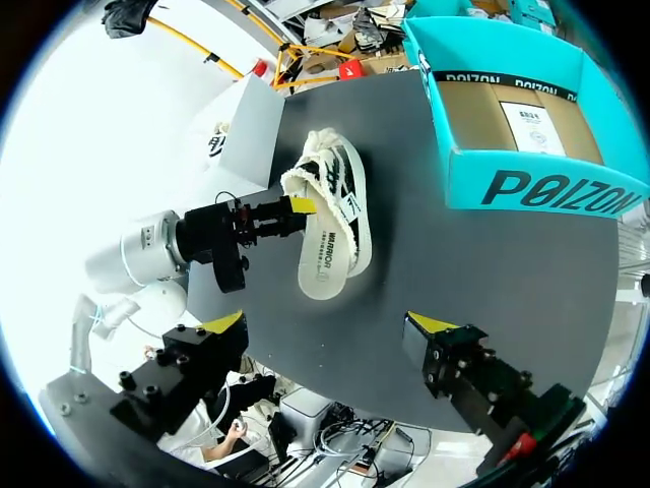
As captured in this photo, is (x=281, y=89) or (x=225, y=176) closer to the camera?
(x=225, y=176)

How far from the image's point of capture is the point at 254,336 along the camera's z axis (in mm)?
417

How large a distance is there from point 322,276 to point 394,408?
0.825 ft

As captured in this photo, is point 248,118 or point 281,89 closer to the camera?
point 248,118

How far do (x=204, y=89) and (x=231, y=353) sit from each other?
6.003 ft

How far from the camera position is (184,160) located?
57.4cm

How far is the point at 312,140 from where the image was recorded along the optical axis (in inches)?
12.78

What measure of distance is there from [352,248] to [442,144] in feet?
0.566

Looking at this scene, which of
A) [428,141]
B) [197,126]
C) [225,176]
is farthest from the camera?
[197,126]

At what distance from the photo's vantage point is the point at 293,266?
1.279 ft

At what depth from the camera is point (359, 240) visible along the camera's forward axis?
0.949 feet

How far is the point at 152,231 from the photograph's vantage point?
0.202 m

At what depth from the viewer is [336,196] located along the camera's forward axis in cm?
27.1

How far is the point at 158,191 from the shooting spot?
1.115 m

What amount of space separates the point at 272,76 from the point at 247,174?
197.7cm

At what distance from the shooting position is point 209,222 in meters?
0.237

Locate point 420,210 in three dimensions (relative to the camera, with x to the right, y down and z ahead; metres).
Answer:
(0.138, -0.046, 0.292)

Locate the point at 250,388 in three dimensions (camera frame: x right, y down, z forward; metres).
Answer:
(-0.430, 0.822, 0.938)

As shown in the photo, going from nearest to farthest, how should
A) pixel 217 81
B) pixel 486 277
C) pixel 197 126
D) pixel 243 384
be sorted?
pixel 486 277, pixel 197 126, pixel 243 384, pixel 217 81

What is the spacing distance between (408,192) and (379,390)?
31.7 centimetres

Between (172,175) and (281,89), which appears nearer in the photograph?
(172,175)

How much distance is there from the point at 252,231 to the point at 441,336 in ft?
0.837

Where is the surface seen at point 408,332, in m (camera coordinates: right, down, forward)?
(0.043, 0.048, 0.100)
